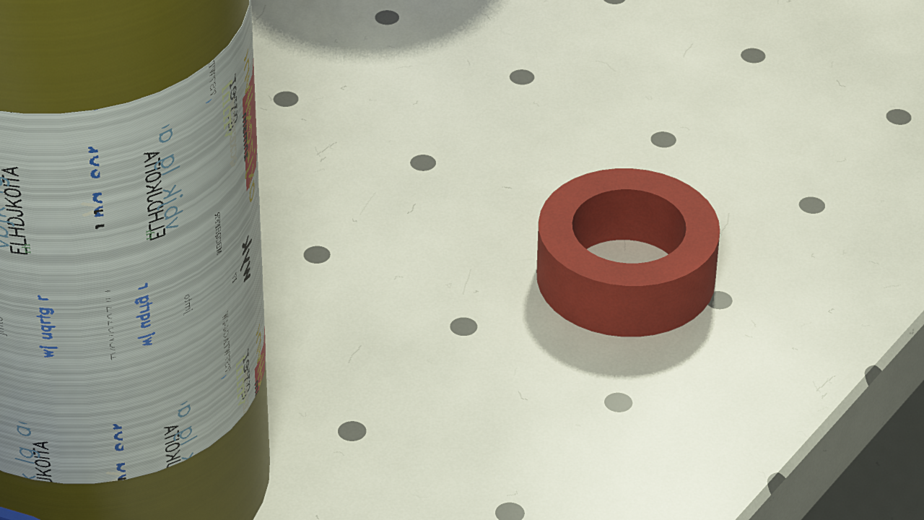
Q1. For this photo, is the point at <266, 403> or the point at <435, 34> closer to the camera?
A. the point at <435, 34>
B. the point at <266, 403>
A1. B

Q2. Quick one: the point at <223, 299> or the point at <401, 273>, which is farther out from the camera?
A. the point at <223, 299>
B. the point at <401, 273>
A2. B

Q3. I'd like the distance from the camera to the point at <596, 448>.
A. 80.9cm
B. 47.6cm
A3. A

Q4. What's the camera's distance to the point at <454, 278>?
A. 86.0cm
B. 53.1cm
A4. A

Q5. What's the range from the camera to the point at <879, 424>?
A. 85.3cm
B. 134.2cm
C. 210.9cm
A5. A

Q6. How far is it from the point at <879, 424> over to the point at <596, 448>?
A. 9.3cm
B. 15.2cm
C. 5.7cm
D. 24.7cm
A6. A

